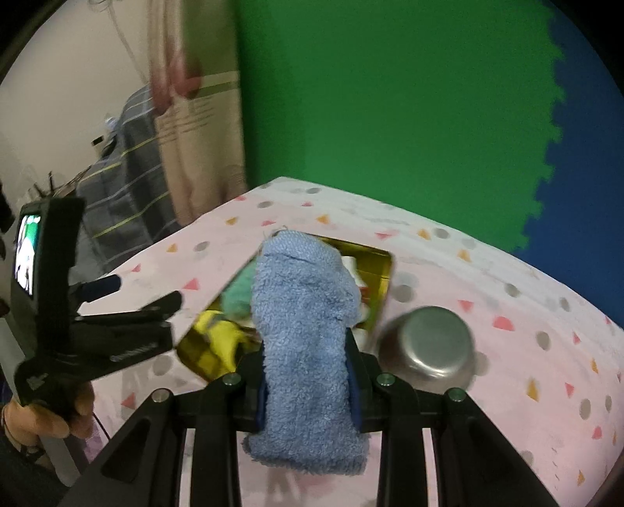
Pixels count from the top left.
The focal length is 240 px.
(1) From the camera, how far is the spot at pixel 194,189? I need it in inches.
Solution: 21.4 in
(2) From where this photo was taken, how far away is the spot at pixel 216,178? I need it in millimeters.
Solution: 587 mm
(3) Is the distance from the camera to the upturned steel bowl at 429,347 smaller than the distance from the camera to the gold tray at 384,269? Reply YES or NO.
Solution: YES
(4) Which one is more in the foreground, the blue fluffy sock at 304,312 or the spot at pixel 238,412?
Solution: the spot at pixel 238,412
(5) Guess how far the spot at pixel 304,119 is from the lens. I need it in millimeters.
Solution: 515 mm
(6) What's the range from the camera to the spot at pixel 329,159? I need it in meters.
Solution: 0.532 m
